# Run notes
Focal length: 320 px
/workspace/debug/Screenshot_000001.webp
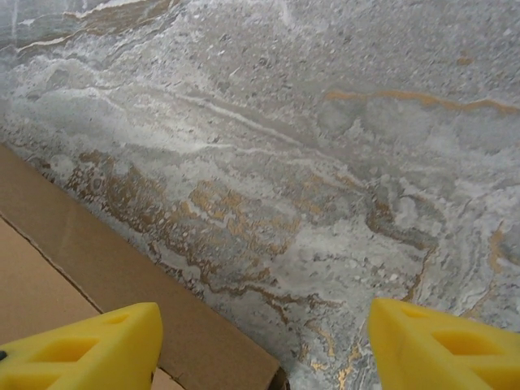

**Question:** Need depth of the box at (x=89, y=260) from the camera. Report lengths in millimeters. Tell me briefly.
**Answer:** Roughly 111mm from the viewpoint.

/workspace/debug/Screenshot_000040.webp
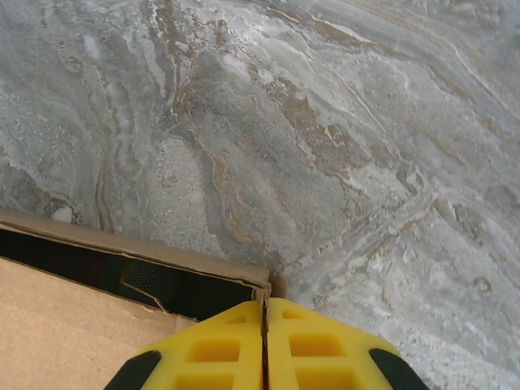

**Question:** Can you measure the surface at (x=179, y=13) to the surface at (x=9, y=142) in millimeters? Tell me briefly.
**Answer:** Just about 217mm.

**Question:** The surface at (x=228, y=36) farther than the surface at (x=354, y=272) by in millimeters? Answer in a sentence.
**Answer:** It's 52mm farther away.

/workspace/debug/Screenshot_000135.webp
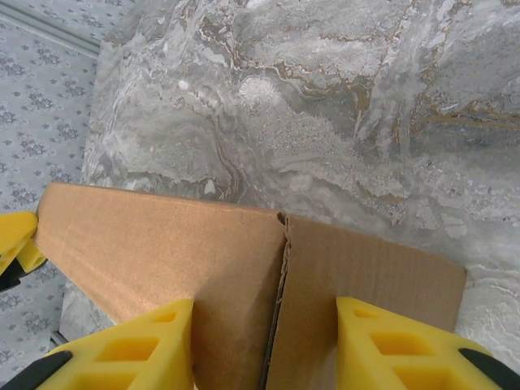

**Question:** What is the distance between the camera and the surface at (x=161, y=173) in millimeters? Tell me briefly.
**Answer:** Roughly 464mm from the viewpoint.

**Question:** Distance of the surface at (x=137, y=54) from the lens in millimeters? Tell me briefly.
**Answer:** Close to 605mm.

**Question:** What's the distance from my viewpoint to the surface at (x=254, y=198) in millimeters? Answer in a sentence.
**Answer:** The surface at (x=254, y=198) sits about 317mm away.

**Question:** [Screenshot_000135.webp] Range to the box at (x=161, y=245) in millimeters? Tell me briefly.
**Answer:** Around 114mm.

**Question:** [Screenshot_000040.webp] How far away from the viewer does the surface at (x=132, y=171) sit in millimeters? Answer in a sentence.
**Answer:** It's about 301mm away.

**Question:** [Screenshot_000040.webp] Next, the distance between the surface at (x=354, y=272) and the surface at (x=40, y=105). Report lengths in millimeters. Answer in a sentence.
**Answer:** It's about 348mm.

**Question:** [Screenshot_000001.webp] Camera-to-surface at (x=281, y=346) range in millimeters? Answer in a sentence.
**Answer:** I'd estimate 126mm.

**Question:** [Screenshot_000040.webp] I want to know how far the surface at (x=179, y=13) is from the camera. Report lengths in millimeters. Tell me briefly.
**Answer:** Roughly 332mm from the viewpoint.

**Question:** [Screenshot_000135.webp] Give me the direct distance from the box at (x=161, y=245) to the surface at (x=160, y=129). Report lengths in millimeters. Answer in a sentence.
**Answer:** They're about 411mm apart.

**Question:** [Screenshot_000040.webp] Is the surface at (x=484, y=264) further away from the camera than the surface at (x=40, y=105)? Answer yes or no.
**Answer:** no

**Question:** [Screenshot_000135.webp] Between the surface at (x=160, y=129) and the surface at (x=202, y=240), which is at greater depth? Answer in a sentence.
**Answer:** That would be the surface at (x=160, y=129).

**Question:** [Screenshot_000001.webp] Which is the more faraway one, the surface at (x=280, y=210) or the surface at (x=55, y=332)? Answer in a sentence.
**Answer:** I think the surface at (x=280, y=210).

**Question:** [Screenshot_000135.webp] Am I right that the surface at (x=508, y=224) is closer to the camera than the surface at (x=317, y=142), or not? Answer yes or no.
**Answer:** yes

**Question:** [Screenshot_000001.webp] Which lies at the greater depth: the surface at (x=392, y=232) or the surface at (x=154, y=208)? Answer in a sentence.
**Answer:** The surface at (x=154, y=208) is more distant.

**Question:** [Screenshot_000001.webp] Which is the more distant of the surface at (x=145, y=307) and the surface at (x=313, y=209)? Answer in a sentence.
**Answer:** The surface at (x=313, y=209) is deeper.

